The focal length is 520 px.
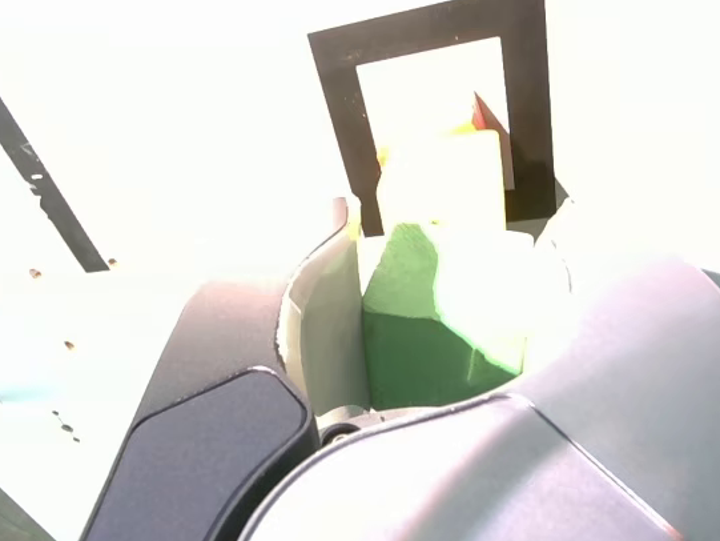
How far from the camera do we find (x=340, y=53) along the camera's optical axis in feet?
0.731

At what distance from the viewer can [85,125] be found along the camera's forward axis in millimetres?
268

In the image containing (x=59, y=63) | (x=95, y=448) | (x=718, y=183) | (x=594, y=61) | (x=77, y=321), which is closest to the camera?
(x=594, y=61)

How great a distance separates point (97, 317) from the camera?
1.182 ft

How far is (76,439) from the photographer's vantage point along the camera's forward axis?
469 millimetres

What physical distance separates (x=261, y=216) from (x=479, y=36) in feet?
0.466

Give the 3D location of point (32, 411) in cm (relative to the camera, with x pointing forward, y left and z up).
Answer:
(45.3, 28.5, -12.2)

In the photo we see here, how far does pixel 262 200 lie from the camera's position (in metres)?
0.276

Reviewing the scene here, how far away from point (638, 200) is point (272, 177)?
177 millimetres

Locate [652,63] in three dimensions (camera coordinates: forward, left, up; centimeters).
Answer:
(20.3, -11.7, 8.3)

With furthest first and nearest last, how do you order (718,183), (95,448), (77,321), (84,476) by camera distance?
(84,476) → (95,448) → (77,321) → (718,183)

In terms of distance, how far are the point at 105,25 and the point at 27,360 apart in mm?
291

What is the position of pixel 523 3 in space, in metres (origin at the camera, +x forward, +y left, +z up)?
(0.198, -0.064, 0.104)

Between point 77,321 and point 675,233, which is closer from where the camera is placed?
point 675,233

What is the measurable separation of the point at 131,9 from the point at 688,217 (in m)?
0.272

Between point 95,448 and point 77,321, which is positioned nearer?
point 77,321

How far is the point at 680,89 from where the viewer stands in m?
0.207

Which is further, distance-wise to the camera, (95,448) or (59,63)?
(95,448)

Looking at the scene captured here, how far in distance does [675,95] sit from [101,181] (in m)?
0.287

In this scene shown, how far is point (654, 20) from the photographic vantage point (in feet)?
0.636

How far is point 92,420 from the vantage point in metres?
0.444

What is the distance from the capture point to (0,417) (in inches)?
18.50

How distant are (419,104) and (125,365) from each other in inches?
11.58
